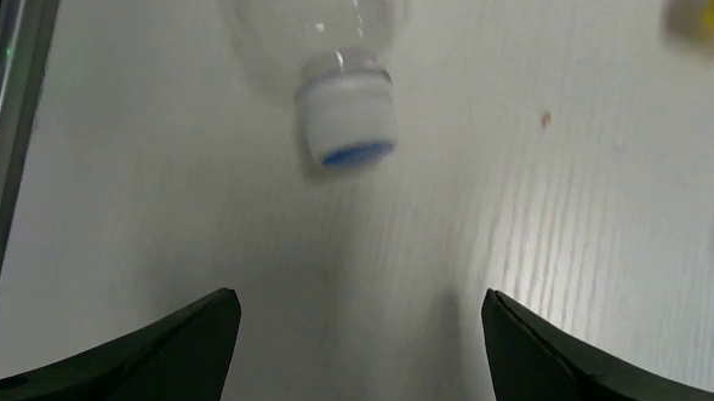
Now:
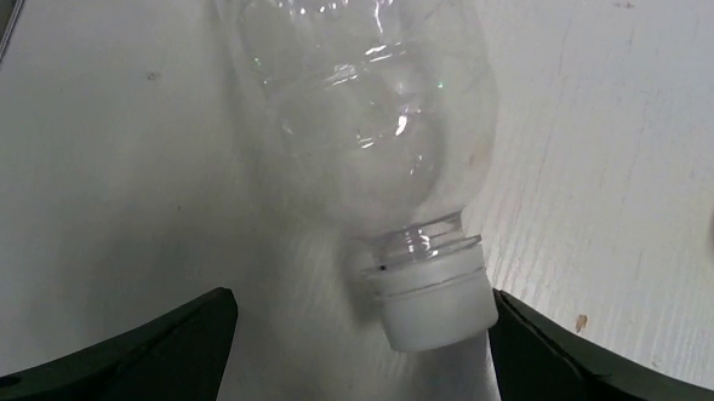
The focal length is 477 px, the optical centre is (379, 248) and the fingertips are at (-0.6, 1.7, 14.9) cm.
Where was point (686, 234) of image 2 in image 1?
[638, 28]
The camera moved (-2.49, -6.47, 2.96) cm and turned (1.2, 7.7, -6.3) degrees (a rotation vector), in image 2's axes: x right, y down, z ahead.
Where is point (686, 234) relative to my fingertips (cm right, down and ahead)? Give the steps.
Match in image 1: (638, 28)
Lens distortion: small
With the camera's turn undone = (638, 28) rotated by (-1.2, -7.7, 6.3) degrees = (578, 77)
Shift in y = 77 − 234 = -157 px
Pixels from centre = 77 − 248 = -171 px
Depth = (focal length × move down − pixels from centre × move ahead) ÷ shift = (477 × (-6.47) − (-171) × 2.96) ÷ (-157) = (-3086.19 − (-506.16)) ÷ (-157) = -2580.03 ÷ (-157) = 16.4 cm
Right of the camera = (x − centre x) × depth ÷ focal length = (686 − 379) × 16.4 ÷ 477 = 10.6 cm
Down from the camera = (y − centre y) × depth ÷ focal length = (234 − 248) × 16.4 ÷ 477 = -0.5 cm
Offset = (right, down, depth) − fingertips = (10.6, -0.5, 16.4) − (-0.6, 1.7, 14.9) = (11.2, -2.2, 1.5) cm
Would the fingertips close on that exact spot? no
